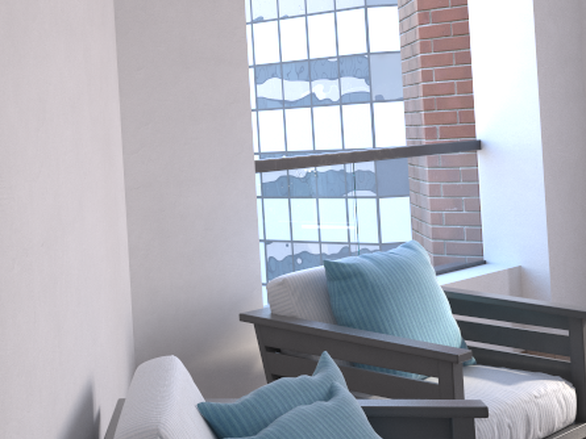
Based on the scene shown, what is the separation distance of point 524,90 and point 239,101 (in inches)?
79.1

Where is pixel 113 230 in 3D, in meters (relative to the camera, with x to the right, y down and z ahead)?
(-0.48, 0.03, 3.14)

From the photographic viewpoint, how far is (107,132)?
310cm

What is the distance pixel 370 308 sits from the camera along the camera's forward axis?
11.9 ft

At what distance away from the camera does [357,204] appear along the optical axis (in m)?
4.99

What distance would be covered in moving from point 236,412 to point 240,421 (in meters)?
0.02

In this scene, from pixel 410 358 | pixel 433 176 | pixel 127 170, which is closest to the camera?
pixel 410 358

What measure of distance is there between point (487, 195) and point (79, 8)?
342cm

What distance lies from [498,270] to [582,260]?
0.52m

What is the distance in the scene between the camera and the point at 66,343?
2.11 meters

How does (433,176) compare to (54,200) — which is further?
(433,176)

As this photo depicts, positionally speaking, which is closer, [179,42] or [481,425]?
[481,425]

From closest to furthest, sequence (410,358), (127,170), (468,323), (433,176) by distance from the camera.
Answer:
(410,358), (127,170), (468,323), (433,176)

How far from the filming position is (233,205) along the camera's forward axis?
12.9 ft

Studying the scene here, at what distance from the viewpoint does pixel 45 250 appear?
75.3 inches

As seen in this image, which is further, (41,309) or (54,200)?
(54,200)

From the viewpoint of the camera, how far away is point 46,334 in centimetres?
189

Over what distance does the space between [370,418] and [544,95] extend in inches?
126

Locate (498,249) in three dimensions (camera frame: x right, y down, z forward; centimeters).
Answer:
(98, 14, 568)

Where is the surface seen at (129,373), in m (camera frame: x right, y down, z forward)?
(-0.47, 0.44, 3.40)

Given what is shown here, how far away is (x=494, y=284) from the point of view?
214 inches

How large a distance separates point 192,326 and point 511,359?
1.07m

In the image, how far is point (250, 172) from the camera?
3.99m
